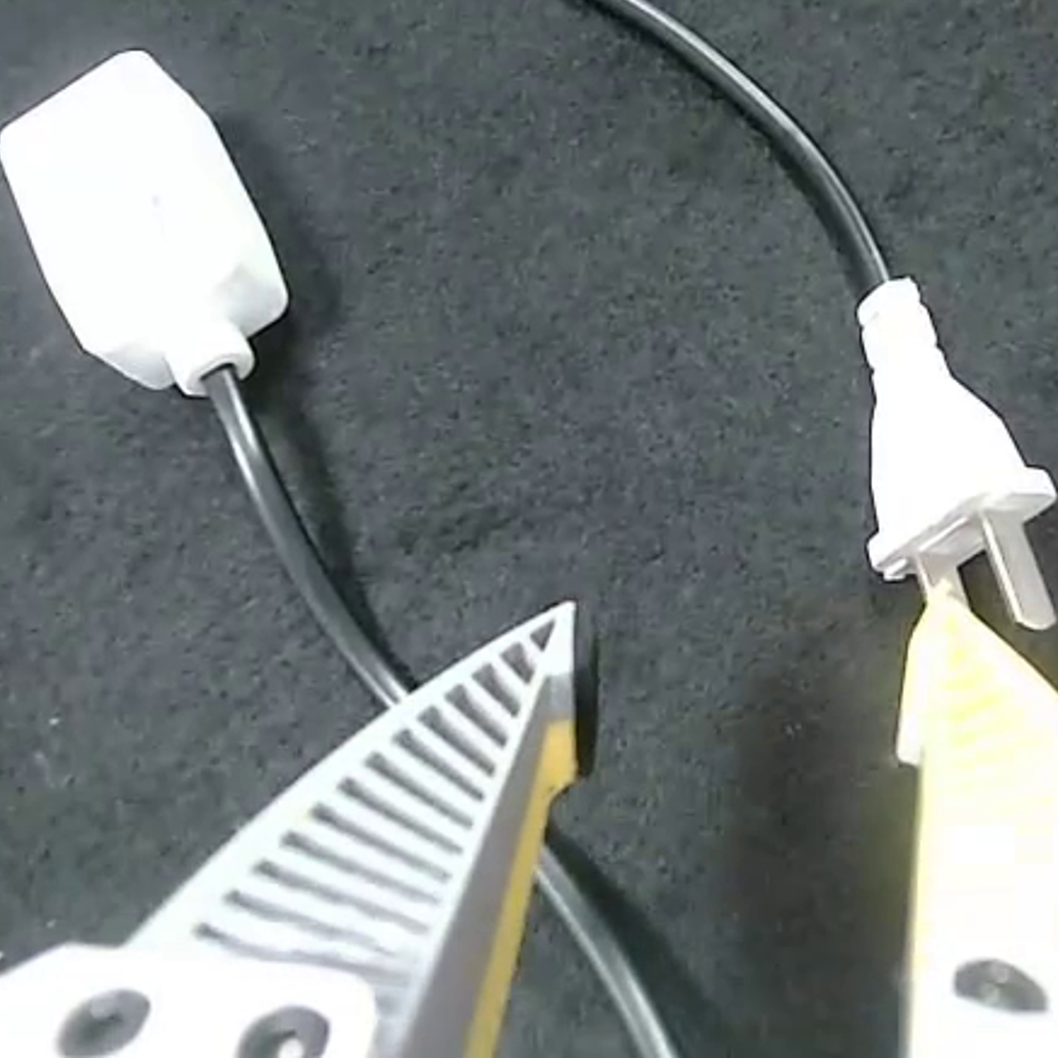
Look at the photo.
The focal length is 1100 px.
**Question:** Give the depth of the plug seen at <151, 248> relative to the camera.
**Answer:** Approximately 16.6 centimetres.

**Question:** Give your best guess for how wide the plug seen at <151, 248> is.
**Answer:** Approximately 3.2 centimetres.

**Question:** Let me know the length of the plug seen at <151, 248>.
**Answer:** Approximately 5.1 centimetres.

